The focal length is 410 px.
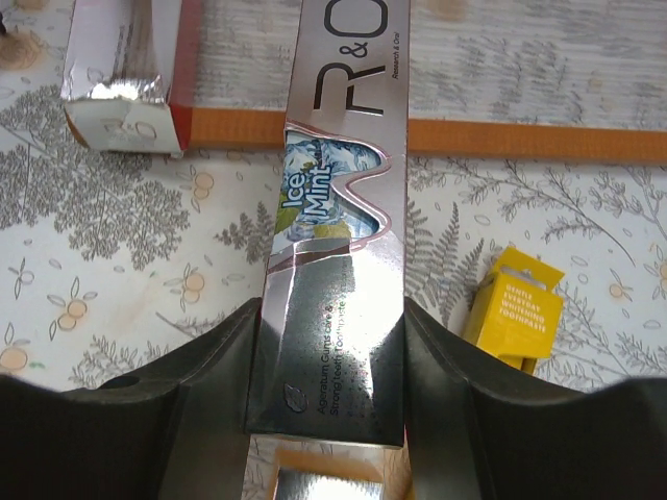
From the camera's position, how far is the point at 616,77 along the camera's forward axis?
0.295m

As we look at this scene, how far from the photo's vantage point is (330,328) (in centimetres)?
12.5

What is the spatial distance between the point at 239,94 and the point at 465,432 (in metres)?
0.237

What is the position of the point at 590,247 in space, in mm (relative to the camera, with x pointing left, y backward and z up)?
(-163, -259, 5)

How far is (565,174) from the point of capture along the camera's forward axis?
270 millimetres

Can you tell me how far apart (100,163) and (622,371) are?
12.96 inches

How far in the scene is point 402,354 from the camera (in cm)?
12.4

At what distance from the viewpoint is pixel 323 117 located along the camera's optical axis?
0.151 m

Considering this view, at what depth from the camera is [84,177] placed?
23.0cm

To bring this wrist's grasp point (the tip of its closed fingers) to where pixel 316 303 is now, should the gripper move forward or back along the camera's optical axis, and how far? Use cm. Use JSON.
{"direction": "back", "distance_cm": 2.1}

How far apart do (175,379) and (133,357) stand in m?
0.154

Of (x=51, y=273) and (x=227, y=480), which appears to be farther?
(x=51, y=273)

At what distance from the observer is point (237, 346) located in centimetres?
11.0

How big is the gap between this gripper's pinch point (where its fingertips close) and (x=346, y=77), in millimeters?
88

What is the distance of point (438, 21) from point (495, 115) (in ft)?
0.265

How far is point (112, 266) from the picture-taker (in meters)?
0.220

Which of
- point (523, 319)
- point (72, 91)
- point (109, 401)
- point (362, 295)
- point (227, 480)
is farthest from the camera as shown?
point (523, 319)

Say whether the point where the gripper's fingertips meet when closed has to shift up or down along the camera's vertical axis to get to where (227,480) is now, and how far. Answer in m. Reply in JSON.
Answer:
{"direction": "down", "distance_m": 0.039}

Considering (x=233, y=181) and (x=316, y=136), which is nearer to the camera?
(x=316, y=136)

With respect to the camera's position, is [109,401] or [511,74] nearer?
[109,401]

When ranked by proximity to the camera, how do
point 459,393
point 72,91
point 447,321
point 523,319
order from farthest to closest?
point 447,321
point 523,319
point 72,91
point 459,393

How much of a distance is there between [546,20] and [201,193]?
279mm

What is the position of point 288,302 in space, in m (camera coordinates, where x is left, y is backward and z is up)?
(0.014, -0.128, -0.015)

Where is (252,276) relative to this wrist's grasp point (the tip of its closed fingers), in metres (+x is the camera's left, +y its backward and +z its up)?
(0.044, -0.079, 0.007)

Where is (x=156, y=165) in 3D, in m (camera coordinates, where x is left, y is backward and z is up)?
(0.103, -0.238, 0.052)

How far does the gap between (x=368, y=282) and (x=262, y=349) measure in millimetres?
39

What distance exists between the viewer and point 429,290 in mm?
238
